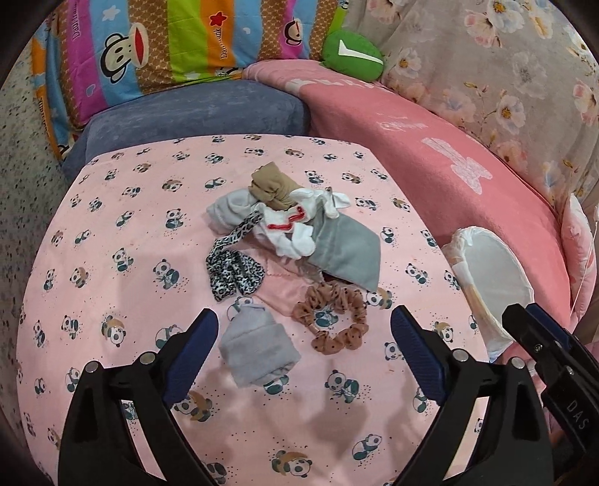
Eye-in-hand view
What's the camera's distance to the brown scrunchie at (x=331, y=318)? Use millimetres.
227 millimetres from the camera.
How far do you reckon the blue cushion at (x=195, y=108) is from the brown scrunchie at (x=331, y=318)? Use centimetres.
Just about 64.1 centimetres.
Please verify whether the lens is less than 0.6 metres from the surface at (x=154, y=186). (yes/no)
yes
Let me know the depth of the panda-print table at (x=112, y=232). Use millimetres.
Roughly 230 millimetres.
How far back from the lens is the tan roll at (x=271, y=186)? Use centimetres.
Close to 24.3 centimetres.
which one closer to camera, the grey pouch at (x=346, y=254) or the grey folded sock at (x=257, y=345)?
the grey folded sock
